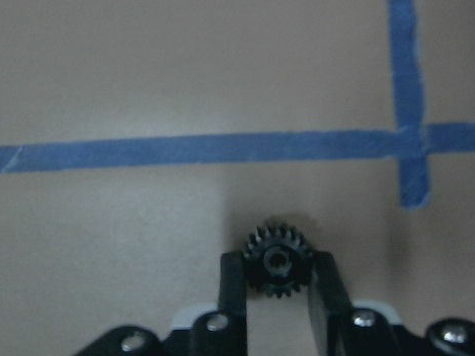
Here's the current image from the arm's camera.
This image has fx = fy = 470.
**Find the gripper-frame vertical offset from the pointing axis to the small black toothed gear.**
Up by 11mm

